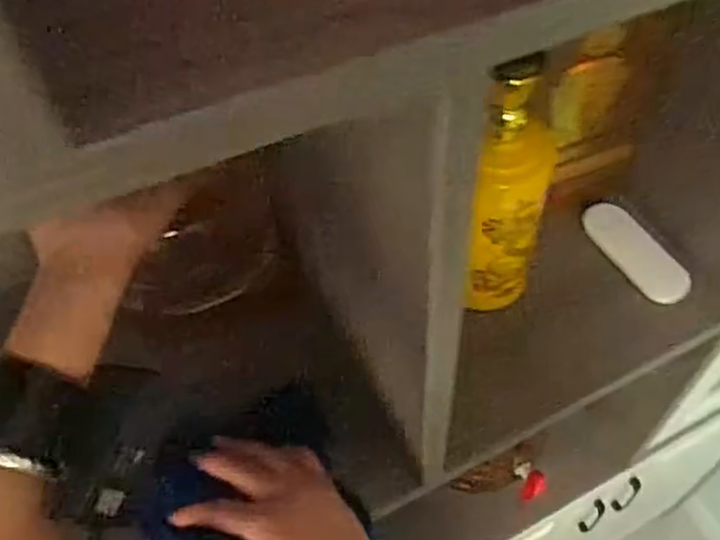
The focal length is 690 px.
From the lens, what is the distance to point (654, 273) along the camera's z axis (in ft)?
1.976

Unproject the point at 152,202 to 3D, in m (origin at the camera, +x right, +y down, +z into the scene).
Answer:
(-0.111, -0.036, 0.391)

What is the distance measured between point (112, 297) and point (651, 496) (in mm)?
1905

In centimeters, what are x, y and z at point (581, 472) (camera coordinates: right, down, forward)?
(31.7, 28.9, 93.4)

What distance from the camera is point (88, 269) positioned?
36.8 cm

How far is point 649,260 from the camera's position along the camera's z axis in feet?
2.005

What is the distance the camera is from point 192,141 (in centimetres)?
18.2

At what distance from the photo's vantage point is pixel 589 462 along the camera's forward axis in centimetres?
92.9

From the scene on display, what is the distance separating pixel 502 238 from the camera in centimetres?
51.0

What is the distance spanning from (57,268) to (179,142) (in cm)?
21.7

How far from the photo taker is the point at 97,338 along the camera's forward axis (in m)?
0.354

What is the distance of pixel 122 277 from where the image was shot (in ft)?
1.232

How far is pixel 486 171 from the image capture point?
498 mm

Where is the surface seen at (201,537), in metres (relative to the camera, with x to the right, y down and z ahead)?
(-0.107, 0.185, 0.479)
